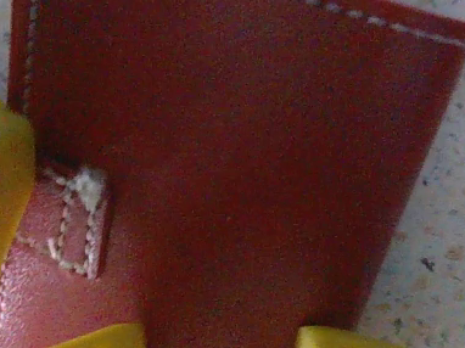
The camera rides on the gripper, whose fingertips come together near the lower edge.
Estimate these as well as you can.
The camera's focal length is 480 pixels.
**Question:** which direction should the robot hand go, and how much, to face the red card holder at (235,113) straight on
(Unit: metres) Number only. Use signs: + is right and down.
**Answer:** [+0.001, -0.047]

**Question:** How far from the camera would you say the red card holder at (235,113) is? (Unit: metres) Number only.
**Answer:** 0.075

